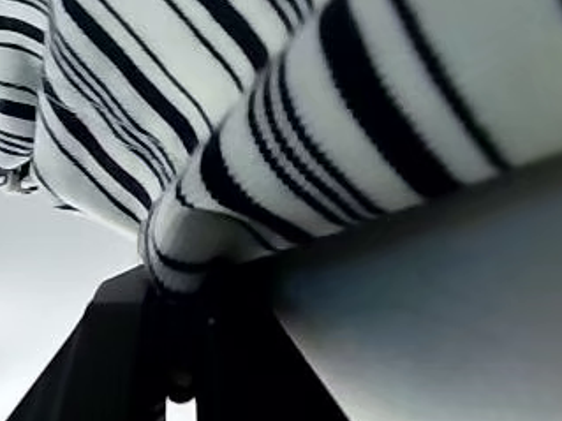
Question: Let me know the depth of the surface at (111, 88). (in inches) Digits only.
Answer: 3.6

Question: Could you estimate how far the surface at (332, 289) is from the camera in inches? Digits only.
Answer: 3.1

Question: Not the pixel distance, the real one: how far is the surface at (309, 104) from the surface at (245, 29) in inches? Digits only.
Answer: 0.6

